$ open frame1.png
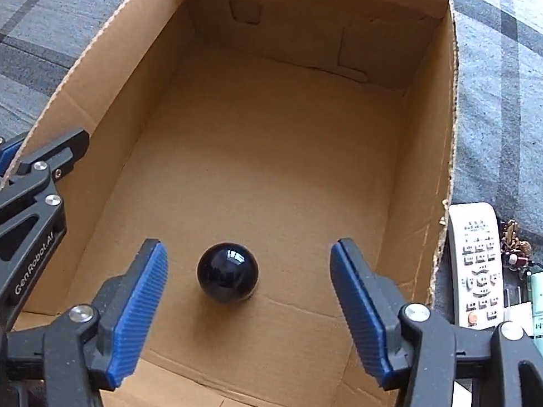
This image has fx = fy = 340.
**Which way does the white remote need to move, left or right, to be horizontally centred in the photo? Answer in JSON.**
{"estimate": "left"}

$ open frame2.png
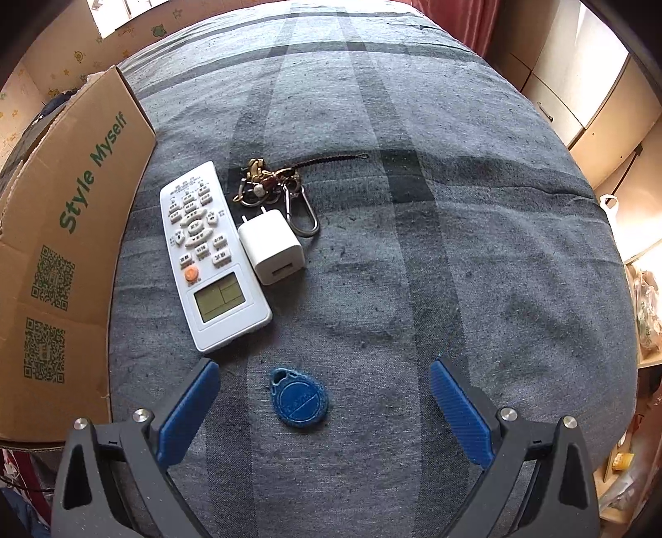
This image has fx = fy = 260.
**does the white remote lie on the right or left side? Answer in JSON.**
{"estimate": "left"}

